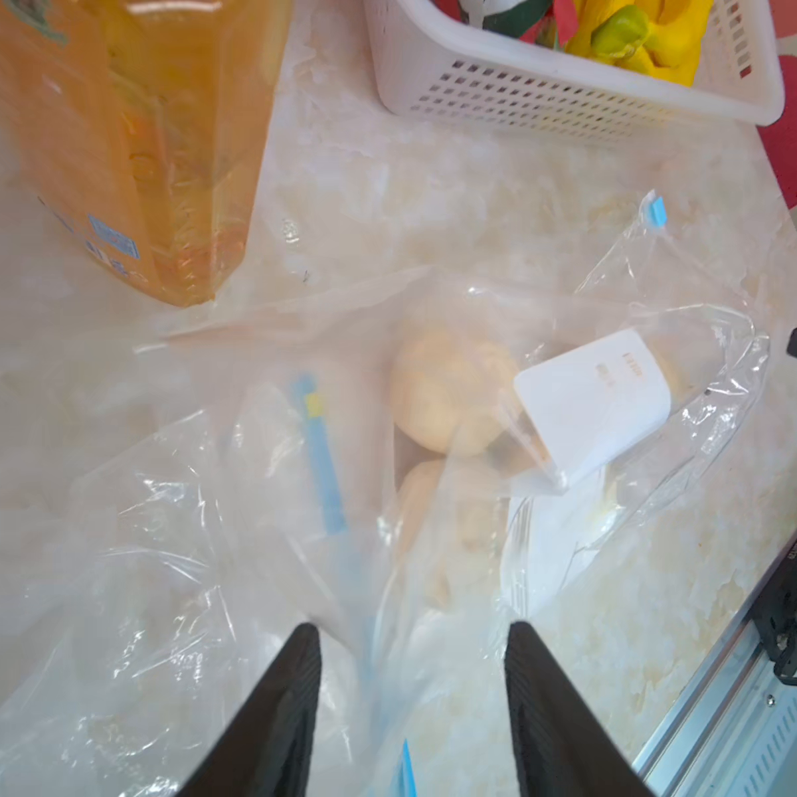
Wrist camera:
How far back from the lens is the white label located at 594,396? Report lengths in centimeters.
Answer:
19.5
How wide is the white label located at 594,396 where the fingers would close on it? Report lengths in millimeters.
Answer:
48
